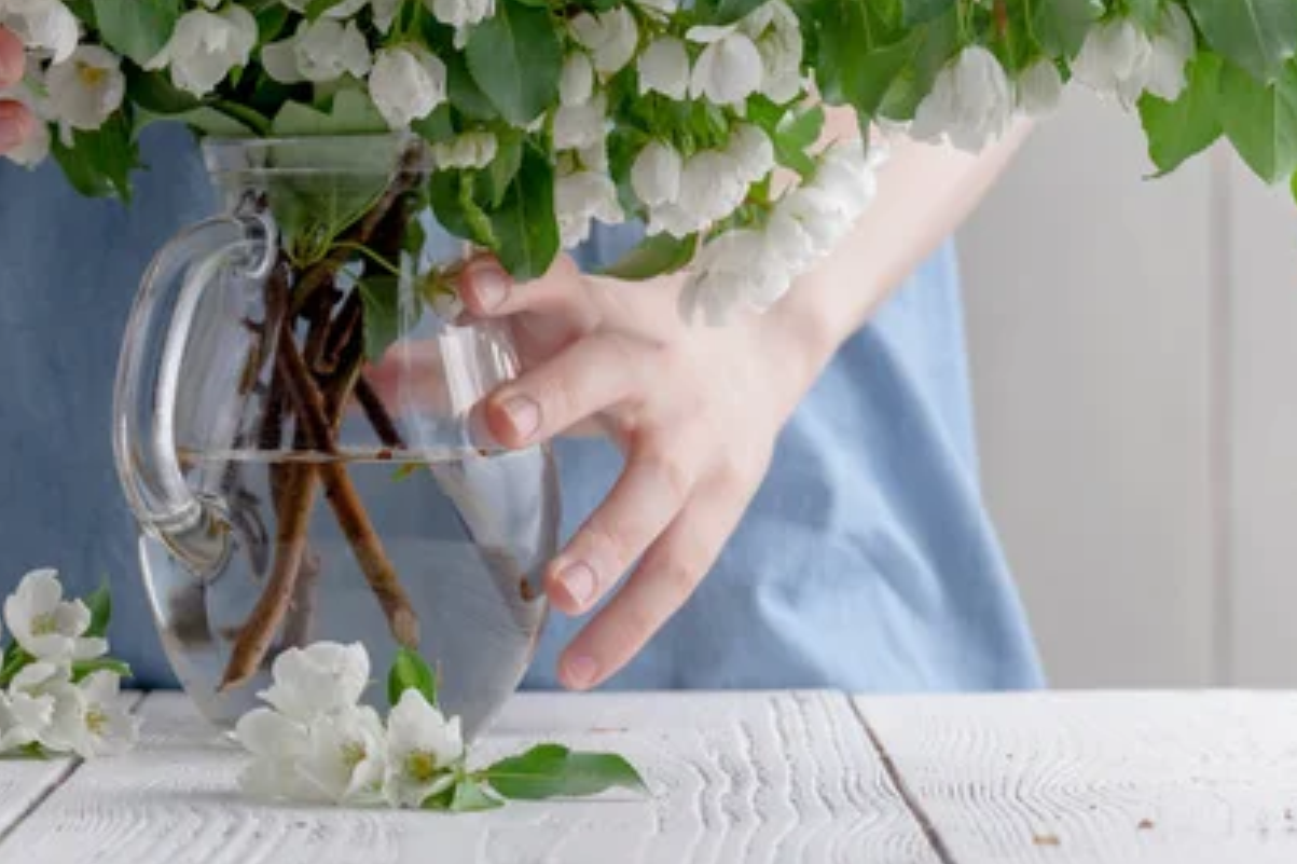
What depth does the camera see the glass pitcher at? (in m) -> 1.32 meters.
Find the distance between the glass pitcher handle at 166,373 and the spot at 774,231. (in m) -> 0.23 meters.
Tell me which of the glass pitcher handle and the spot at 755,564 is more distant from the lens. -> The spot at 755,564.
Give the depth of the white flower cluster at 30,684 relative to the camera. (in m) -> 1.41 meters.
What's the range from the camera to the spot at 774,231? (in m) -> 1.33 meters.
